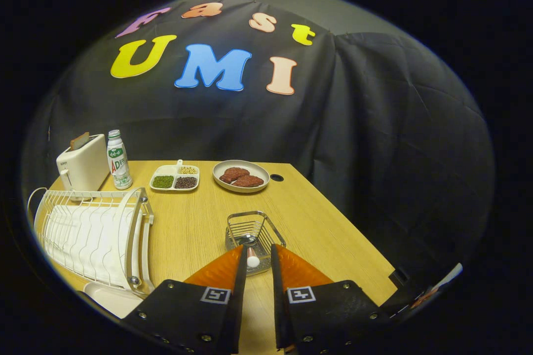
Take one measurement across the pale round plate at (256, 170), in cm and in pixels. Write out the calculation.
Physical span ≈ 19.6 cm
Opposite edges: (213, 170), (268, 182)
Span in pixels = √((268 − 213)² + (182 − 170)²) = 56 px
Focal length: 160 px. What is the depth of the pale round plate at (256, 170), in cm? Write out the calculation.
Depth = focal length × physical span / span in pixels = 160 × 19.6 / 56 = 56.0 cm
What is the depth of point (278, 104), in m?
0.78
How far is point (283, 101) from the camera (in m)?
0.78
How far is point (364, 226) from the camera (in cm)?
76.4
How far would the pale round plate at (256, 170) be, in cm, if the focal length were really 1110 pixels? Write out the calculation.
Depth = focal length × physical span / span in pixels = 1110 × 19.6 / 56 = 388.5 cm
